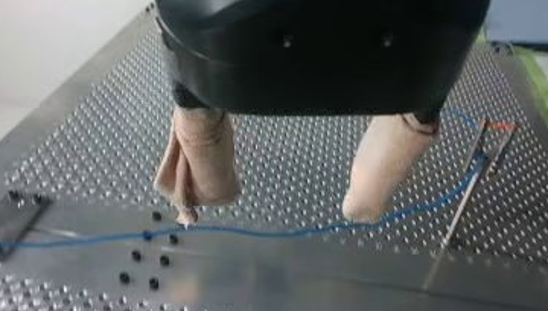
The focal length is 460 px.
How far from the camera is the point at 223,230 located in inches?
20.67

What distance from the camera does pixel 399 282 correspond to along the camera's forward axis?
484 millimetres

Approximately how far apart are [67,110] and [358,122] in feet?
1.465

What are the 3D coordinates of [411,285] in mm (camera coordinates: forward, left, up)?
(481, -143, -135)

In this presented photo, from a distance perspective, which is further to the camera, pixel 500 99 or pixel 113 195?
pixel 500 99

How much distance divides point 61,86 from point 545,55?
3.144ft

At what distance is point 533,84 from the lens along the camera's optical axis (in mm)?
875

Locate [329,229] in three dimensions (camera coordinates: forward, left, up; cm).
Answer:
(53.7, -6.5, -8.6)

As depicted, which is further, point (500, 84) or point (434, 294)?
point (500, 84)

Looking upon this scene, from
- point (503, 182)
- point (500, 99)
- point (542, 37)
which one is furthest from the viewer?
point (542, 37)

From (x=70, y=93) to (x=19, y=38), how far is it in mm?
1226

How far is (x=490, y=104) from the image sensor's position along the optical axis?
31.61 inches

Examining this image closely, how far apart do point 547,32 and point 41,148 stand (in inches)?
40.57

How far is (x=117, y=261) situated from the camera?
1.576 ft

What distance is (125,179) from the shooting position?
0.586m

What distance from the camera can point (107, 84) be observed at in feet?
2.526

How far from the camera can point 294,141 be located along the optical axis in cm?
67.8

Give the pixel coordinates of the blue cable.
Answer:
[247,230]
